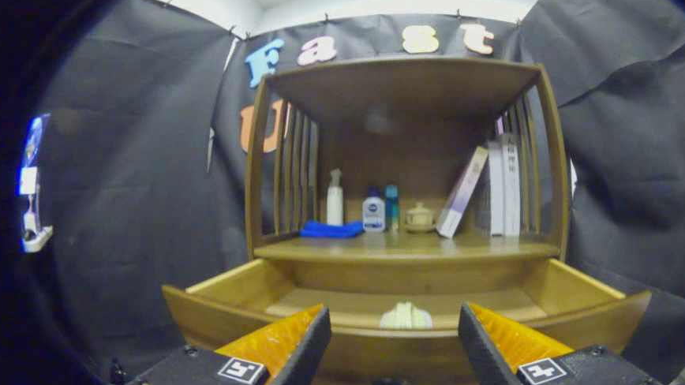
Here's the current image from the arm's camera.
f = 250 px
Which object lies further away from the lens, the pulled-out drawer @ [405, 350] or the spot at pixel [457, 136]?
The spot at pixel [457, 136].
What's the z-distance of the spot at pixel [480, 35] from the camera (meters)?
0.960 meters or so.
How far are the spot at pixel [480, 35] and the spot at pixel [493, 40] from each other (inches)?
Estimated: 3.1 inches.
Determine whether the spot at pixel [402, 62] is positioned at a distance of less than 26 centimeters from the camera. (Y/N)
N.
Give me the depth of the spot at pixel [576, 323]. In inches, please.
Roughly 4.4 inches from the viewpoint.
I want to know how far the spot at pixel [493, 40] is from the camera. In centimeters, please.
That's 94.0 centimeters.
